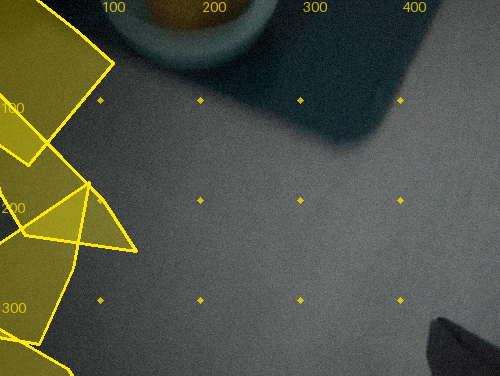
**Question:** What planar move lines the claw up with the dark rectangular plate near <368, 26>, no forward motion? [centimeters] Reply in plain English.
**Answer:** That's 12 cm to the right and 2 cm up.

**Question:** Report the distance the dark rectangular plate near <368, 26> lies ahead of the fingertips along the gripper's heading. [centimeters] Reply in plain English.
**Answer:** That'd be 34 cm.

